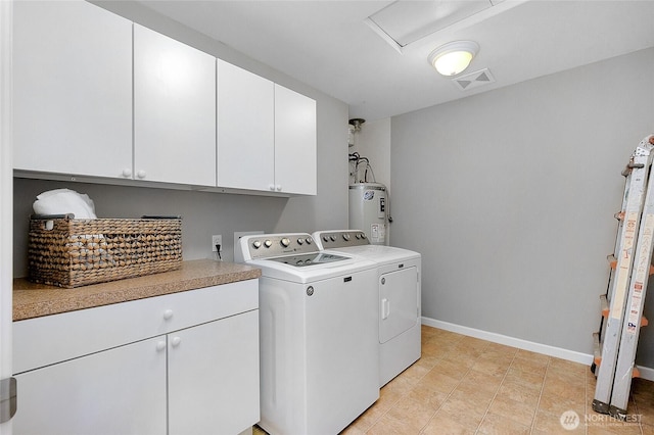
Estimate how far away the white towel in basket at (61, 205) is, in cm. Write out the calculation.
Edges: (32, 204), (95, 210)
Real size ≈ 25.1 cm
Apparent size = √((95 - 32)² + (210 - 204)²) = 63 px
Focal length ≈ 300 px
Depth = focal length × real size / apparent size = 300 × 25.1 / 63 = 119.5 cm
